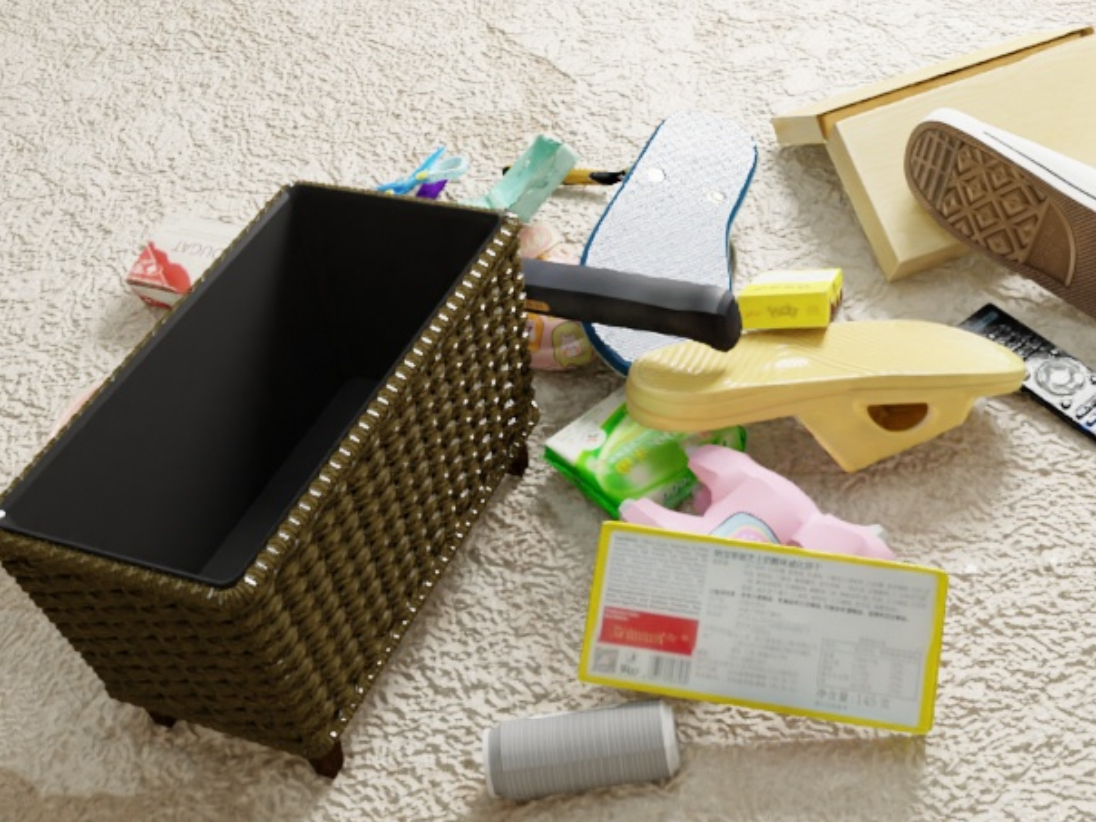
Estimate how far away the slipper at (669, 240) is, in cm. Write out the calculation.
Opposite edges: (740, 123), (602, 358)
Actual size parallel to the image plane ≈ 20.2 cm
Size in the image = √((740 − 602)² + (358 − 123)²) = 273 px
Focal length ≈ 1670 px
Distance from the camera = focal length × actual size / size in the image = 1670 × 20.2 / 273 = 123.6 cm
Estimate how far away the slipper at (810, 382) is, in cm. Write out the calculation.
Opposite edges: (626, 400), (1024, 380)
Actual size parallel to the image plane ≈ 26.3 cm
Size in the image = √((1024 − 626)² + (400 − 380)²) = 399 px
Distance from the camera = focal length × actual size / size in the image = 1670 × 26.3 / 399 = 110.1 cm
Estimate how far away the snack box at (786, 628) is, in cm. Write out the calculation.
Opposite edges: (590, 602), (939, 654)
Actual size parallel to the image plane ≈ 20.0 cm
Size in the image = √((939 − 590)² + (654 − 602)²) = 353 px
Distance from the camera = focal length × actual size / size in the image = 1670 × 20.0 / 353 = 94.6 cm
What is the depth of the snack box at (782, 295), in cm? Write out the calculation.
Opposite edges: (736, 299), (842, 293)
Actual size parallel to the image plane ≈ 7.4 cm
Size in the image = √((842 − 736)² + (299 − 293)²) = 106 px
Distance from the camera = focal length × actual size / size in the image = 1670 × 7.4 / 106 = 116.6 cm
